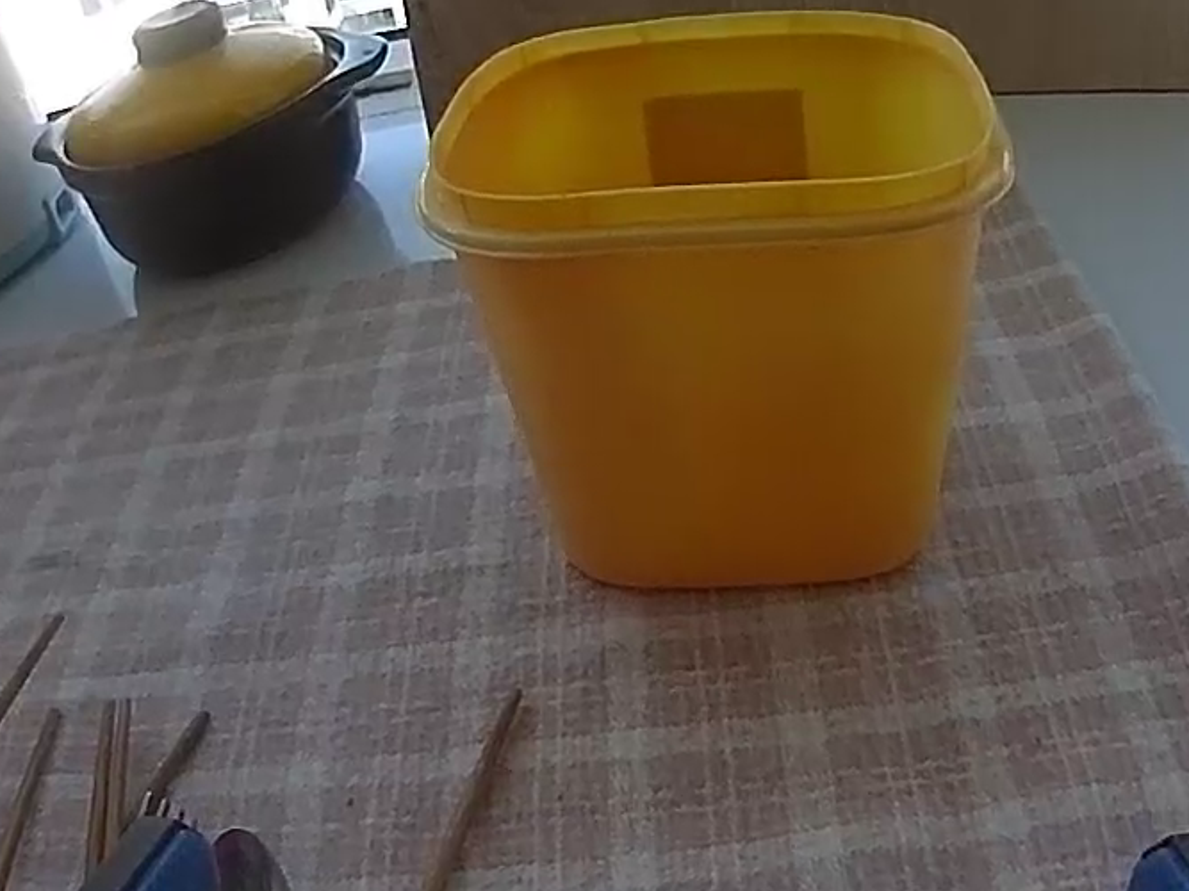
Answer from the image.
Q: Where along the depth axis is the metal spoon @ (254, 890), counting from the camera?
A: 0.269 m
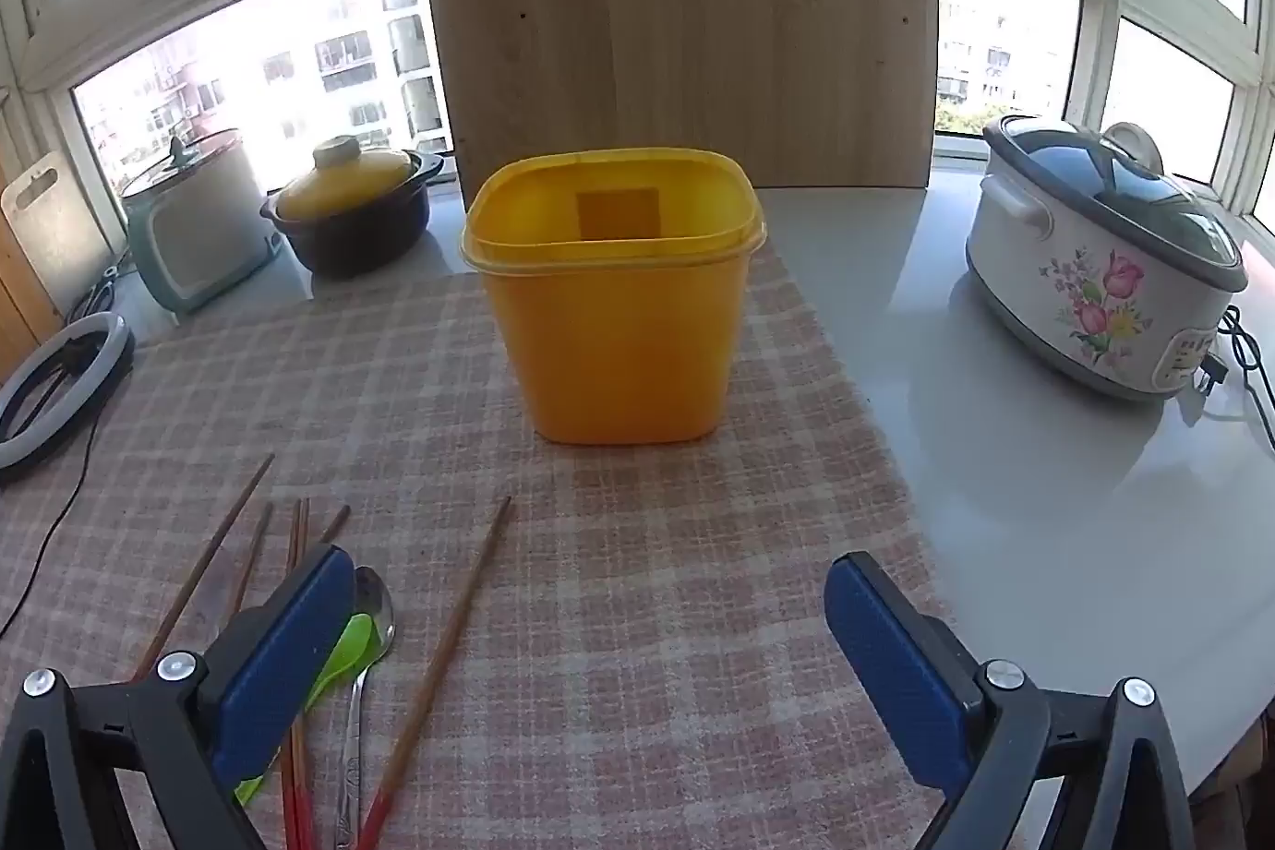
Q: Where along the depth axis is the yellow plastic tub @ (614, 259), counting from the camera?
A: 0.235 m
